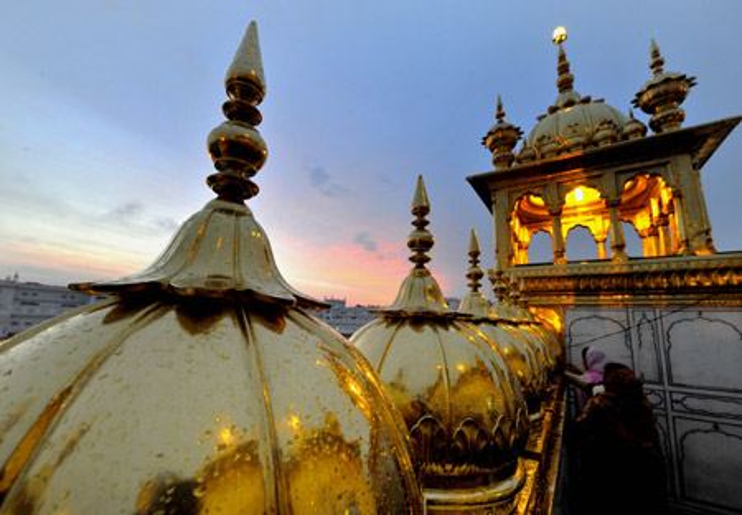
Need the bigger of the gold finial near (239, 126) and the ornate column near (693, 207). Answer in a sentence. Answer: Looking at the gold finial near (239, 126) and the ornate column near (693, 207), the one that is larger in reality is the ornate column.
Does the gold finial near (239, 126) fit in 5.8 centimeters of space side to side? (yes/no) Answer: no
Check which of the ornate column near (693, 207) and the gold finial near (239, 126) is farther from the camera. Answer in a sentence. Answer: Looking at the ornate column near (693, 207) and the gold finial near (239, 126), the one further back is the ornate column.
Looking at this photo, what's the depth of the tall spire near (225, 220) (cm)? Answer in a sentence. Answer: Relative to the camera, the tall spire near (225, 220) sits at a depth of 87.3 centimeters.
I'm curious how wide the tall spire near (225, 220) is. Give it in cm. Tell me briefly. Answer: The width of the tall spire near (225, 220) is 59.9 centimeters.
